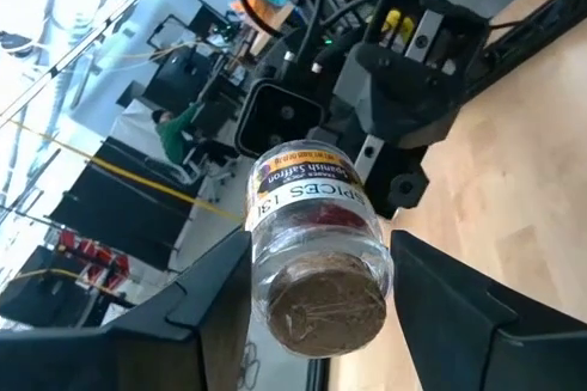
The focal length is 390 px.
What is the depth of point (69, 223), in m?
4.016
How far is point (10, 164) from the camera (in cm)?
415.3
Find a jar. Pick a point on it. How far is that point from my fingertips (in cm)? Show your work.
Where the fingertips would meet: pixel (327, 247), depth ≈ 11.0 cm
Jar: pixel (324, 269), depth ≈ 8.7 cm
Ahead = object depth - fingertip depth = 8.7 - 11.0 = -2.3 cm
Right of the fingertips ≈ -0.3 cm
Down from the fingertips ≈ 0.1 cm
Distance = √(ahead² + right² + down²) = √((-2.3)² + (-0.3)² + 0.1²) = 2.3 cm
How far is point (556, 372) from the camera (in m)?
0.049
